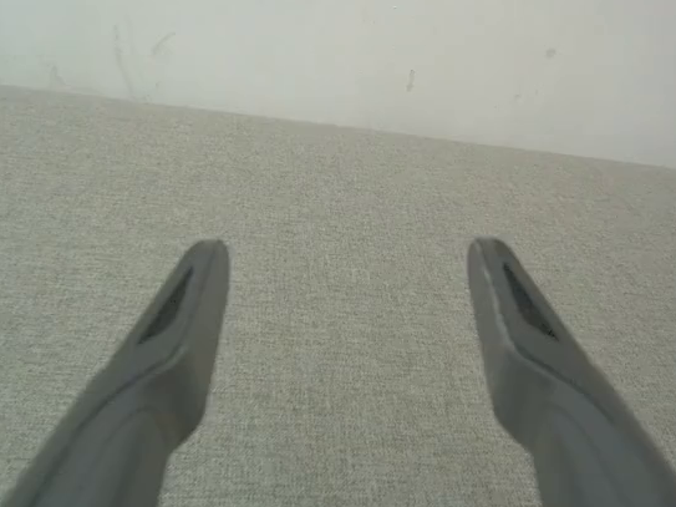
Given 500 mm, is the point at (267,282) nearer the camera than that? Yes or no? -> yes
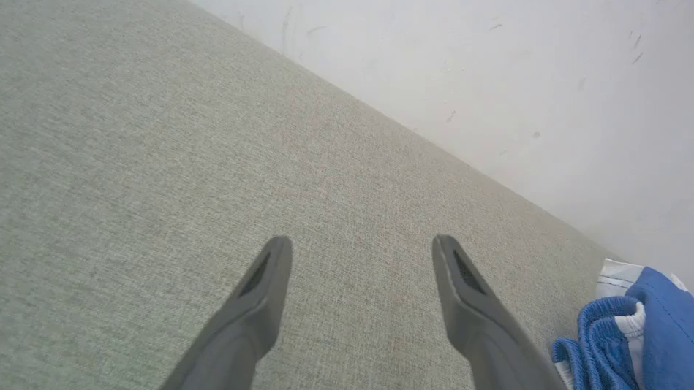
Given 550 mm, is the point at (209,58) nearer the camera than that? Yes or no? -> yes
